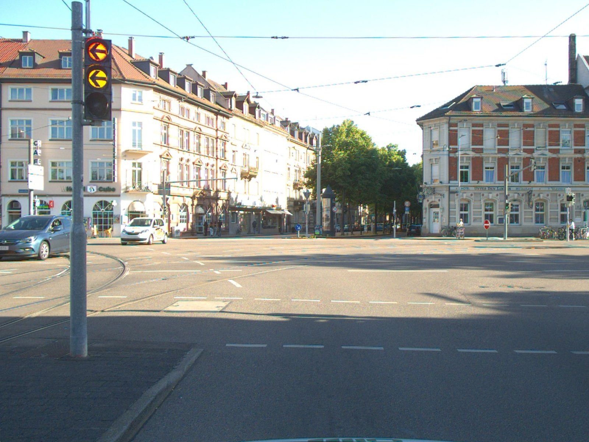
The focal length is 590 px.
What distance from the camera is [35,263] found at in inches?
734

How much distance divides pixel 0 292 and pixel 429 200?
167 feet

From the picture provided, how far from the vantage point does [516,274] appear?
1572 cm

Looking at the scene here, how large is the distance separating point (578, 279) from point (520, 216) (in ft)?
147

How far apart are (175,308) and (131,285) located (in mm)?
3958

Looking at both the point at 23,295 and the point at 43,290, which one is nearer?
the point at 23,295

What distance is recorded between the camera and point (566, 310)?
392 inches

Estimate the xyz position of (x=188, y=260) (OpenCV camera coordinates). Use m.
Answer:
(-3.55, 1.26, 20.17)

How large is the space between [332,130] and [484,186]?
68.0 feet

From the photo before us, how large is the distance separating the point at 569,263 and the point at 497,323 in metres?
12.5

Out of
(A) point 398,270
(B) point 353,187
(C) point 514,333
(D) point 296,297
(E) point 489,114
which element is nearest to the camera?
(C) point 514,333

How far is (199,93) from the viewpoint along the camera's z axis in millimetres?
72711

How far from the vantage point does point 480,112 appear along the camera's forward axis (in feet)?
187

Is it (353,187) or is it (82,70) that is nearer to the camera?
(82,70)

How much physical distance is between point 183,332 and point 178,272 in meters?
8.41

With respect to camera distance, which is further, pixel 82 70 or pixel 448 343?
pixel 448 343

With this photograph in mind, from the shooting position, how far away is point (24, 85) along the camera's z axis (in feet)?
191

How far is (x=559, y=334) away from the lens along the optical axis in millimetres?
7816

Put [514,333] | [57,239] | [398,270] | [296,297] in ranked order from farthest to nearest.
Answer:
[57,239]
[398,270]
[296,297]
[514,333]

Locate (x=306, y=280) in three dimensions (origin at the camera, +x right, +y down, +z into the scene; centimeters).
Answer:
(29, 134, 1394)

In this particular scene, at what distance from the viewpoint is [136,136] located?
193ft

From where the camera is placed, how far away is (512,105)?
58.2 meters

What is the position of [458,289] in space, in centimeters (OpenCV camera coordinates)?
(355, 140, 1268)
